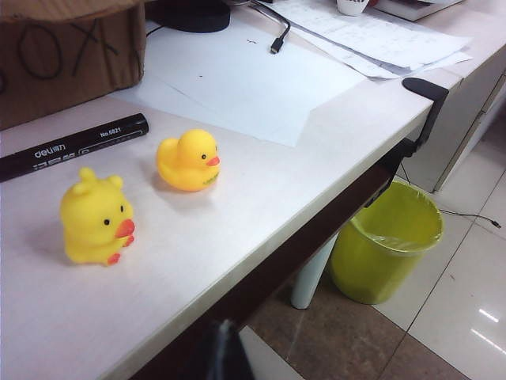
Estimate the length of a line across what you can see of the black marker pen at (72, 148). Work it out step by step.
Physical span ~ 1.7 cm
Edges: (68, 135), (75, 156)
Span in pixels = sqrt((75 - 68)**2 + (156 - 135)**2) = 22 px
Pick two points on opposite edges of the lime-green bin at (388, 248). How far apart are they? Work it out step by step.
Physical span ~ 34.5 cm
Edges: (341, 291), (425, 193)
Span in pixels = sqrt((425 - 341)**2 + (291 - 193)**2) = 129 px
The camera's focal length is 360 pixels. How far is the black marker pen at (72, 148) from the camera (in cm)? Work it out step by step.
Distance from the camera = focal length * physical span / span in pixels = 360 * 1.7 / 22 = 27.8 cm
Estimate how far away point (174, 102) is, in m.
0.361
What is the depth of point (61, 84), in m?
0.316
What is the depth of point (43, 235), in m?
0.230
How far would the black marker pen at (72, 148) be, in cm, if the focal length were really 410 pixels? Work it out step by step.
Distance from the camera = focal length * physical span / span in pixels = 410 * 1.7 / 22 = 31.7 cm
